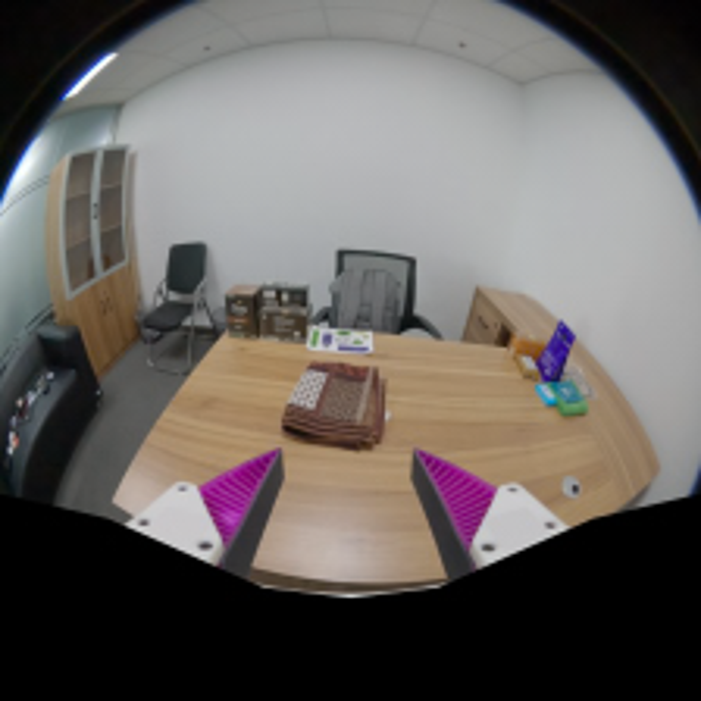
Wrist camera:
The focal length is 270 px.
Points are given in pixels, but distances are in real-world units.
Query: What's the distance between the point at (483,348) and the point at (452,270)?
Result: ~1.17 m
Query: What's the camera depth reading for the point at (483,348)?
Result: ~0.88 m
Query: distance camera the point at (301,183)
Result: ~1.56 m
Query: Guess how far the point at (339,151) is from the lens.
Result: ~1.45 m
Query: What distance is the point at (477,139) from the camera at?
Result: ~1.33 m
Query: From where this photo was taken, how far away is the point at (452,270)?
Result: ~1.86 m
Query: How much farther from the viewer is the point at (217,148) than the point at (255,442)?
Result: ~0.89 m
